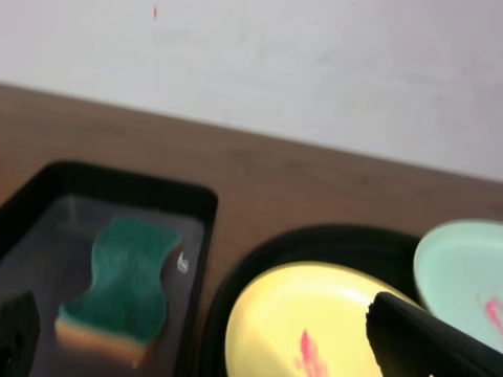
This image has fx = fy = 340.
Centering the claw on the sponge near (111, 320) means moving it 62 millimetres left and 111 millimetres down.
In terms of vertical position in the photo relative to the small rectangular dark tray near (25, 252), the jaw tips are further down.
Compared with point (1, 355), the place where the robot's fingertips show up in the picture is higher.
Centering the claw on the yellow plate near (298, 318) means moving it 79 millimetres right and 148 millimetres down.
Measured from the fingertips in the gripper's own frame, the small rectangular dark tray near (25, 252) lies 163 millimetres left, 117 millimetres down and 181 millimetres forward.
